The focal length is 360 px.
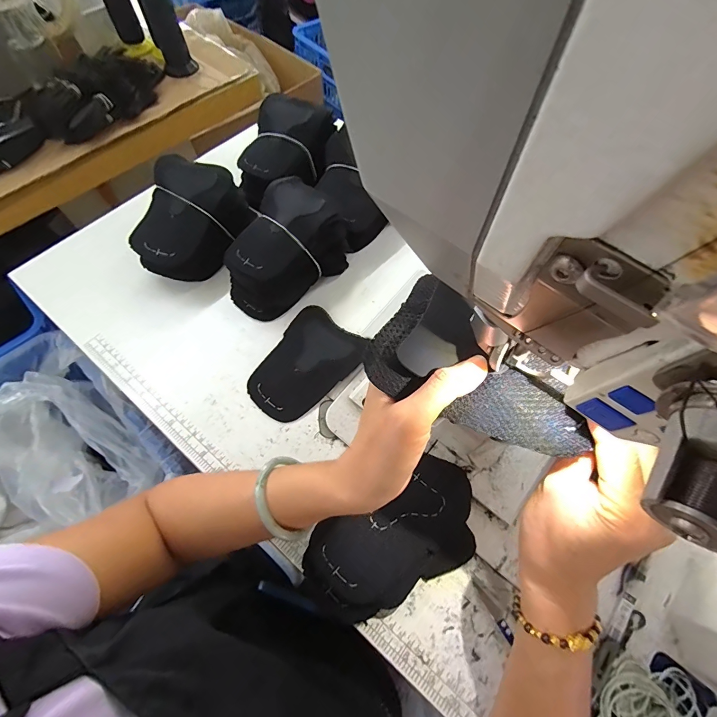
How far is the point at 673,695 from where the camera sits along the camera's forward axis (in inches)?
11.55

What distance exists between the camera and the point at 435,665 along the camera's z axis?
12.14 inches

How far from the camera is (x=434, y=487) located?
0.338 m

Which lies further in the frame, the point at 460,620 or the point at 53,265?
the point at 53,265

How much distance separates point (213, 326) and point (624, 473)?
416 mm

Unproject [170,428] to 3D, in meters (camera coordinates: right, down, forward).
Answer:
(-0.204, 0.076, 0.394)

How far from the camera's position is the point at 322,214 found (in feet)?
1.340

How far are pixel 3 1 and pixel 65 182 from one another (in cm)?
21.5

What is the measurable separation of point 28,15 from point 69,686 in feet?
2.633

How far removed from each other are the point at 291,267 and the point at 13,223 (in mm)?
469

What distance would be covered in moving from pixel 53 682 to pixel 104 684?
23 mm

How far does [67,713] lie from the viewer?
0.537 ft

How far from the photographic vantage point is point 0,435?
58.0 cm

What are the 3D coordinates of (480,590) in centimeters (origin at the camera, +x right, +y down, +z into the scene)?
(11.2, 21.3, 33.5)

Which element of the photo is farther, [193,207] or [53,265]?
[53,265]

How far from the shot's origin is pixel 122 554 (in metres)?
0.268

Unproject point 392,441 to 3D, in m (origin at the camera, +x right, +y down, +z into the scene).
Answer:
(0.019, 0.047, 0.206)

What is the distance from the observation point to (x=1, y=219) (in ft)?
1.749

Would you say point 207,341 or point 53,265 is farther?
point 53,265

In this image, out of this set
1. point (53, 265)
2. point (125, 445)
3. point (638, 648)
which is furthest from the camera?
point (125, 445)

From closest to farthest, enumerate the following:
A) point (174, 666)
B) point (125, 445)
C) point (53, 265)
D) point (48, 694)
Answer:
point (48, 694) < point (174, 666) < point (53, 265) < point (125, 445)

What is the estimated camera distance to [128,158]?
60.2cm

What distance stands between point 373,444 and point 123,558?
213 mm
